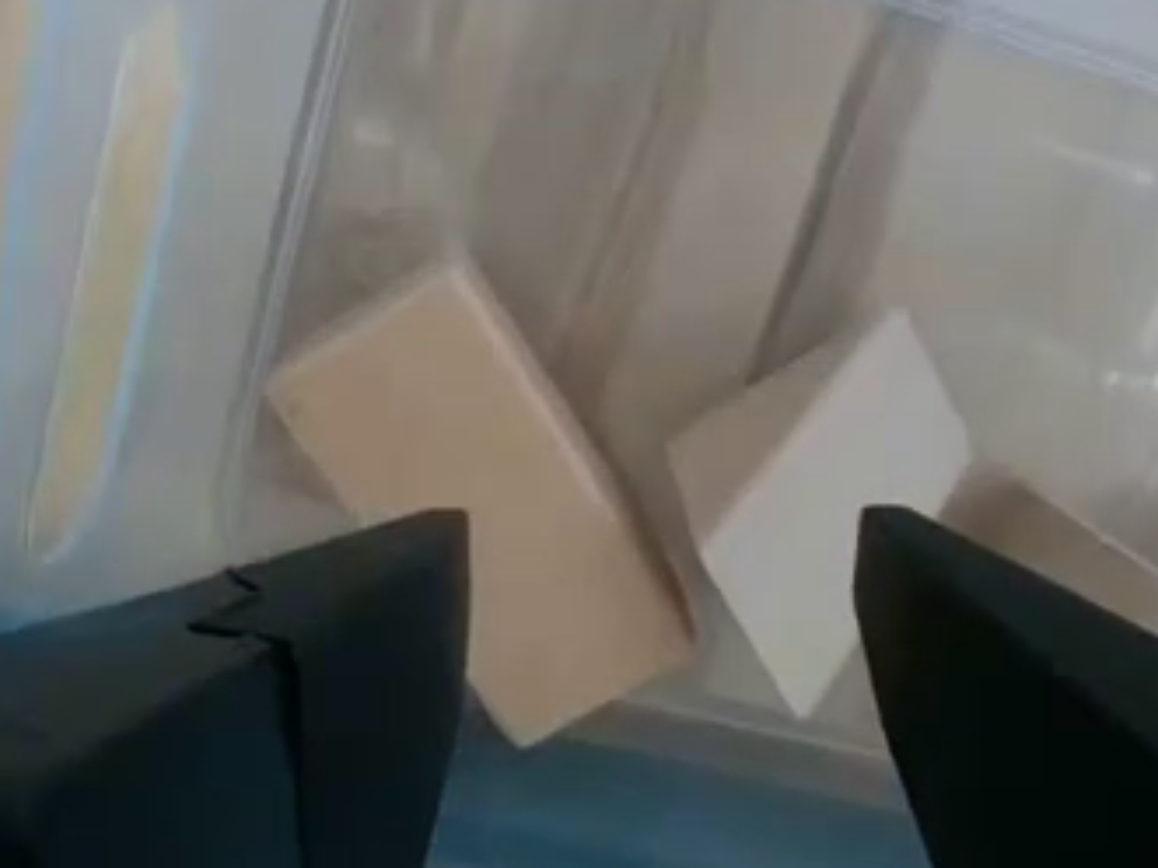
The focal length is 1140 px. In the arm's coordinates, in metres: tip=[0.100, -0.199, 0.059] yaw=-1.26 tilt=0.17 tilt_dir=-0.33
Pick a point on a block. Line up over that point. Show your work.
Block: at (421, 407)
Where the gripper would land: (580, 391)
Error right in the picture ~ -0.024 m
Error up in the picture ~ 0.004 m
Picture right, in the arm's axes = (cos(yaw), sin(yaw)) = (cos(-1.26), sin(-1.26)) = (0.306, -0.952)
Picture up, in the arm's axes = (-sin(yaw), cos(yaw)) = (0.952, 0.306)
Move = error right * picture right + error up * picture up = -0.024 * (0.306, -0.952) + 0.004 * (0.952, 0.306) = (-0.004, 0.024) m
New position = tip + move = (0.100, -0.199) + (-0.004, 0.024) = (0.096, -0.175) m
Length of the move = sqrt((-0.004)**2 + 0.024**2) = 0.024 m
Already lined up (within 0.02 m)? 0.024 >= 0.02, so no
